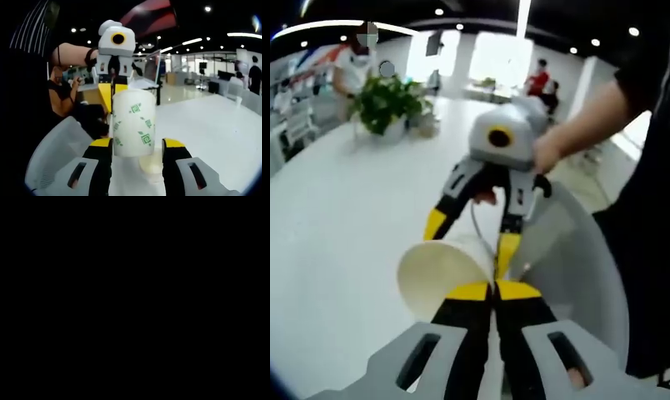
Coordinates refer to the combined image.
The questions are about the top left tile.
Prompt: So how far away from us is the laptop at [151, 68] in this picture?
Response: roughly 65.3cm

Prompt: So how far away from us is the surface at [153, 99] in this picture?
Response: roughly 12.5cm

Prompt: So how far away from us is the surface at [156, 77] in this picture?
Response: roughly 55.8cm

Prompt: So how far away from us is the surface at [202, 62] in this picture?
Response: roughly 311.6cm

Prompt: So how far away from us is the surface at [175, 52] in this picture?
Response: roughly 482.3cm

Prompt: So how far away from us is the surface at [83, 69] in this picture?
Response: roughly 519.1cm

